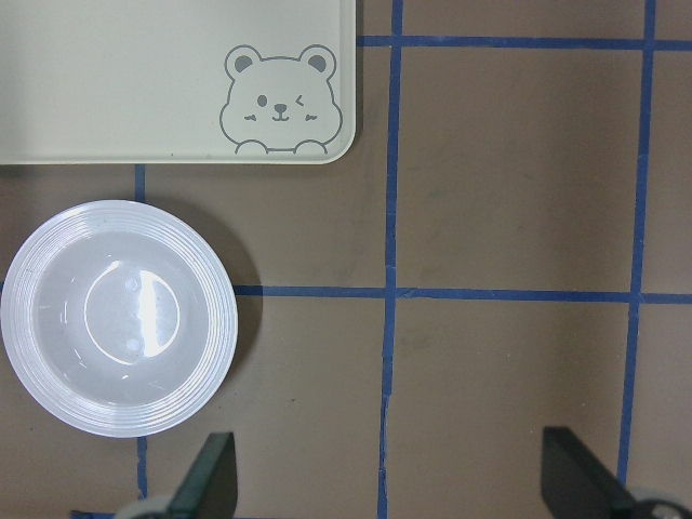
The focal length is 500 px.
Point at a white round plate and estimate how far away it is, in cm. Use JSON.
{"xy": [119, 313], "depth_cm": 49.1}
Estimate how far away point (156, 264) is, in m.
0.48
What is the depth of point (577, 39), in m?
0.47
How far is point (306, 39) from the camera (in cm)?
47.1
